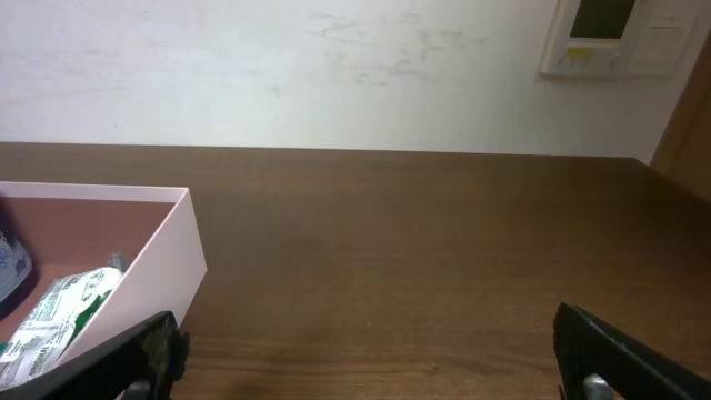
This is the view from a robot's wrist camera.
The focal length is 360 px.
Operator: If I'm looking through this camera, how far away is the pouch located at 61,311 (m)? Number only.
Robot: 0.244
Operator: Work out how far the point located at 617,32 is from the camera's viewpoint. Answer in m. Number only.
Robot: 0.532
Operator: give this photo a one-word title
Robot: tabletop
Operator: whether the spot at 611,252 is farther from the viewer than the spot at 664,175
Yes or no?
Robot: No.
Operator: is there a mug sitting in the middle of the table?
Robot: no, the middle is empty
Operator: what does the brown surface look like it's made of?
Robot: wood, or something wood-look
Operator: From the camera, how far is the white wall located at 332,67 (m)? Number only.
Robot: 0.558
